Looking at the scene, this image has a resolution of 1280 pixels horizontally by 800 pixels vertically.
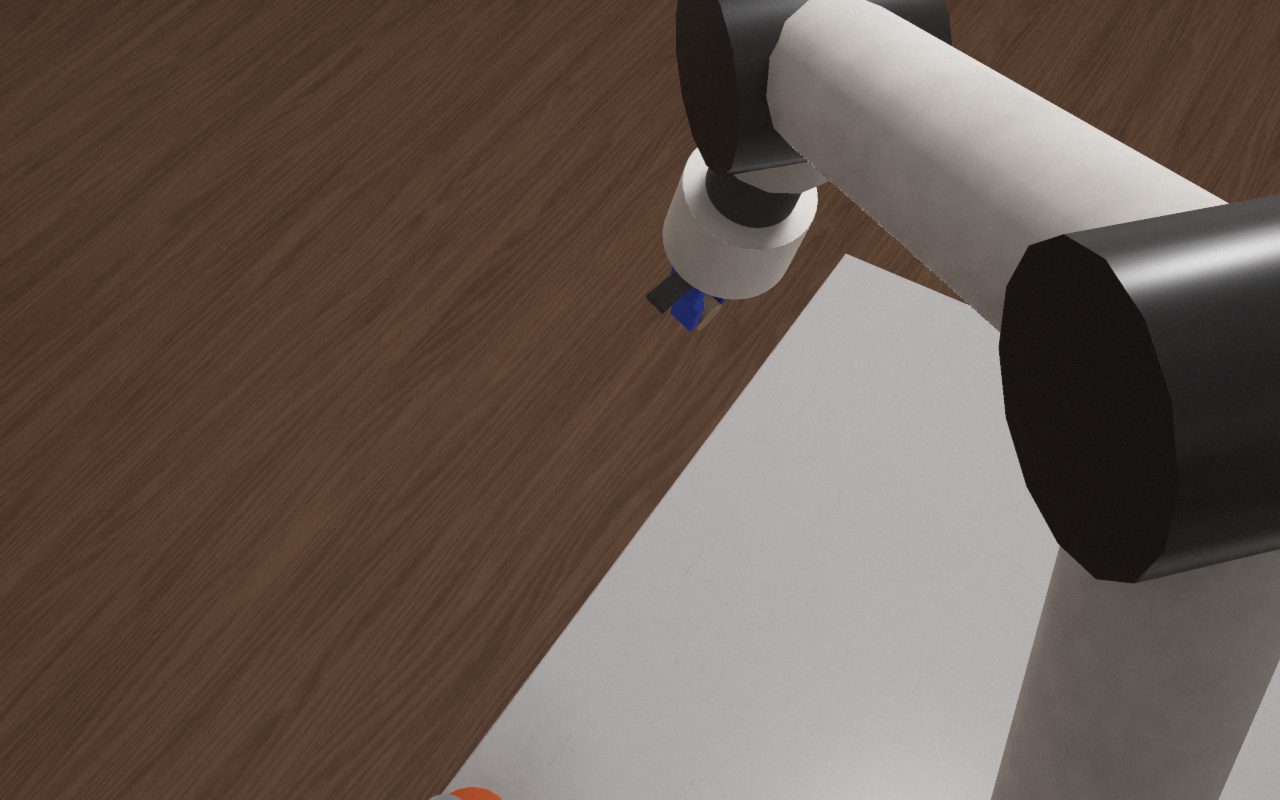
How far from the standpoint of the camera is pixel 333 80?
2965 millimetres

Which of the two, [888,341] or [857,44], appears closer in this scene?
[857,44]

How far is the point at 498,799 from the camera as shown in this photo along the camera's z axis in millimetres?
1254

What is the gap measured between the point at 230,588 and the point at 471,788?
3.547 ft

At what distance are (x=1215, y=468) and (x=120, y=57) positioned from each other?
9.236 ft

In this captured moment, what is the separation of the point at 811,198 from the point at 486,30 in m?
2.166

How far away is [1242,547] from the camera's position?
1.616 ft

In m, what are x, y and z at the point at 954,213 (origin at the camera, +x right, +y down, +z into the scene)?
(0.118, -0.070, 0.630)

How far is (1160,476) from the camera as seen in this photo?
1.537 feet

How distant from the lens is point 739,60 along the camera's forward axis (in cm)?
83.1

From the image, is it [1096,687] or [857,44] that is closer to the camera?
[1096,687]

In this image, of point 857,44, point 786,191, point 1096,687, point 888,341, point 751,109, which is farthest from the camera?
point 888,341

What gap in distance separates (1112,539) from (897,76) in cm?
28.3

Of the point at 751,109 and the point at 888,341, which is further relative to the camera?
the point at 888,341

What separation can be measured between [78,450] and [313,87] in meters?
0.861

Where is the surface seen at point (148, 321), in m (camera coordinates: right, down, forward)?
(-0.749, -0.120, 2.567)

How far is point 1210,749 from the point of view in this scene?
589 millimetres

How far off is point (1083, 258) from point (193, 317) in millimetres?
2243

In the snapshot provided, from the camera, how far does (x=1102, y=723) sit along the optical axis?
590 mm

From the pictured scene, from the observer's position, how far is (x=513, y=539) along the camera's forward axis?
2.322 m

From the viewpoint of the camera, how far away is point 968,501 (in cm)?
151.8

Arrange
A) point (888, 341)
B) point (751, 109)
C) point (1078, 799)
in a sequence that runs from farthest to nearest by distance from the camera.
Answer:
point (888, 341)
point (751, 109)
point (1078, 799)

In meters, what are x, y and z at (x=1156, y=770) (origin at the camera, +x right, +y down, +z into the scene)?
(0.182, 0.131, 0.595)
